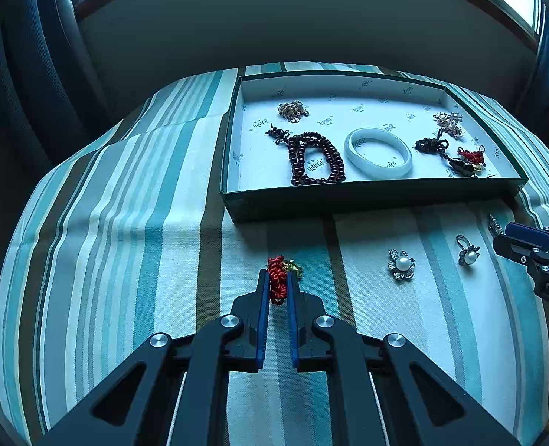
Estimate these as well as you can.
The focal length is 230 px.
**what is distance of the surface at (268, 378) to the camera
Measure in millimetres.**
110 mm

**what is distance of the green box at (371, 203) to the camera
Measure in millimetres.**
157 mm

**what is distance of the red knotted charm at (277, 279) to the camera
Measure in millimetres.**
118 mm

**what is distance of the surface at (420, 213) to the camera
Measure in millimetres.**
161 mm

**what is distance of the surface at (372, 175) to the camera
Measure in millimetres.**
183 mm

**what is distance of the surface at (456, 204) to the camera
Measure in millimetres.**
163 mm

